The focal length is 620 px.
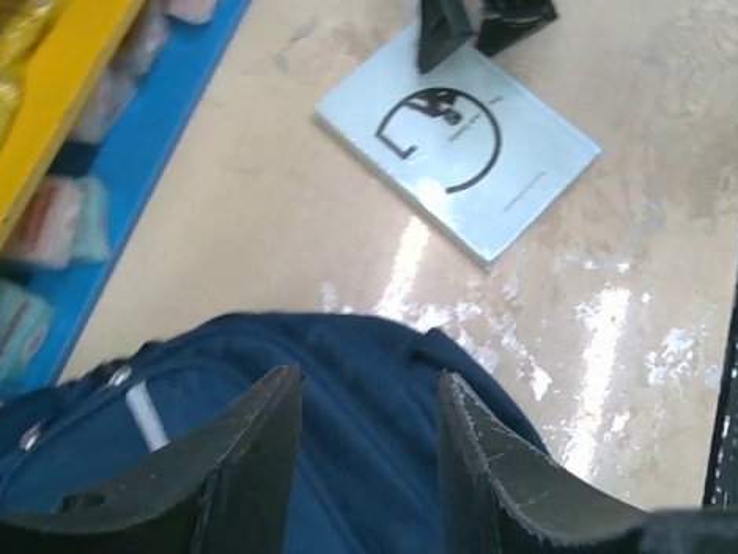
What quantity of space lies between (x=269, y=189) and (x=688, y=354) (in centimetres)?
38.6

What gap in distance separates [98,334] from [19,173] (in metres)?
0.164

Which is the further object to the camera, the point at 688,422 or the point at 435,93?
the point at 435,93

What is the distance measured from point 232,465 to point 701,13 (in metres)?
0.678

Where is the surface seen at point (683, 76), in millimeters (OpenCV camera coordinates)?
(301, -192, 570)

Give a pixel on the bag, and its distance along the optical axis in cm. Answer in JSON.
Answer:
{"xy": [280, 443], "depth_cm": 12.1}

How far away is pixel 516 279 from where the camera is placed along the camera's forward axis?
1.703 feet

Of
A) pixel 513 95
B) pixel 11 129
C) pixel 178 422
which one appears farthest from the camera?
pixel 513 95

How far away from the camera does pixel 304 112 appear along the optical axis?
582 millimetres

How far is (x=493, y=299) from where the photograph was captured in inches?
20.26

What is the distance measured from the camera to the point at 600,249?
0.522 meters

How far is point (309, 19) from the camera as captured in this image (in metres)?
0.614

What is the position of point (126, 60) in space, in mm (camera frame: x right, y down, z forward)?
(-209, -187, 541)

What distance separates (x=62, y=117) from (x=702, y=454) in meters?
0.534

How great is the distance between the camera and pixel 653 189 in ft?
1.761

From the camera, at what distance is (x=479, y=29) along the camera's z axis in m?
0.559

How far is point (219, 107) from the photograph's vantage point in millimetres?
588

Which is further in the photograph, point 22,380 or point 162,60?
point 162,60
